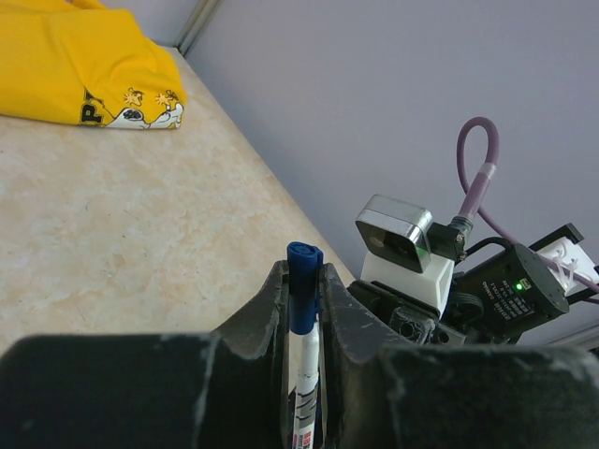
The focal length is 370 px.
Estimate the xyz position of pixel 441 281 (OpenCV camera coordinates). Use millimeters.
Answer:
(83, 34, 221)

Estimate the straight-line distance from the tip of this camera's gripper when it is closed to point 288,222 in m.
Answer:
0.600

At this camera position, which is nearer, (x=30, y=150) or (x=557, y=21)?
(x=30, y=150)

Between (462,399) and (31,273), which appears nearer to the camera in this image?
(462,399)

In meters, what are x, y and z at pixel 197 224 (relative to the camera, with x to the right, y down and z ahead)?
(-0.167, -0.002, 0.575)

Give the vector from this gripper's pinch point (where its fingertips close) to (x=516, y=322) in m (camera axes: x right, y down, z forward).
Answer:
(0.145, 0.048, 0.100)

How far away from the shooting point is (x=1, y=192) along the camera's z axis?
400mm

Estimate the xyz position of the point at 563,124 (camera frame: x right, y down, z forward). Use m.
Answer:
(0.427, -0.165, 0.595)

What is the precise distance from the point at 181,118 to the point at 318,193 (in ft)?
1.097

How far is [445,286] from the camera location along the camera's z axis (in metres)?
0.220

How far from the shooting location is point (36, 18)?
51.9 cm

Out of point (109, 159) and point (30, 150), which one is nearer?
point (30, 150)

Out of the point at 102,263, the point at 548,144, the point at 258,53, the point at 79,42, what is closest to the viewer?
the point at 102,263

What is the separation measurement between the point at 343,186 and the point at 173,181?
14.35 inches

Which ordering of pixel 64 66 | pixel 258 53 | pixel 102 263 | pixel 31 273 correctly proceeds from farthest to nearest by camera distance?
pixel 258 53, pixel 64 66, pixel 102 263, pixel 31 273

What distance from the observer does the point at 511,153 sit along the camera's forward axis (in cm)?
64.1

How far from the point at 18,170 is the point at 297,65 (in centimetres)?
55.2

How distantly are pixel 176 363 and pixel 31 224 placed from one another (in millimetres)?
472

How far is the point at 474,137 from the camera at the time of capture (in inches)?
26.07

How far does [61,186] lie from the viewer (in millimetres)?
453

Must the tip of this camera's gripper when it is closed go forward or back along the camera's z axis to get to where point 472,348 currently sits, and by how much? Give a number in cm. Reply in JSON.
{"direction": "back", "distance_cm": 11.6}

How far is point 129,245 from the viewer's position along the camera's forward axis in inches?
18.59

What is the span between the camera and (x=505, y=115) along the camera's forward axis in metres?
0.630

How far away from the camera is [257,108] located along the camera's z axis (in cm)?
84.9

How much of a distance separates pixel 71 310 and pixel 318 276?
35.7 centimetres

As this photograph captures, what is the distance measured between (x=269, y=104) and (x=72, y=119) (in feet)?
1.413

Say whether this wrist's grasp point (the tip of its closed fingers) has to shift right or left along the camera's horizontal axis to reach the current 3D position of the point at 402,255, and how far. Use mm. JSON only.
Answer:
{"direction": "right", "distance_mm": 58}
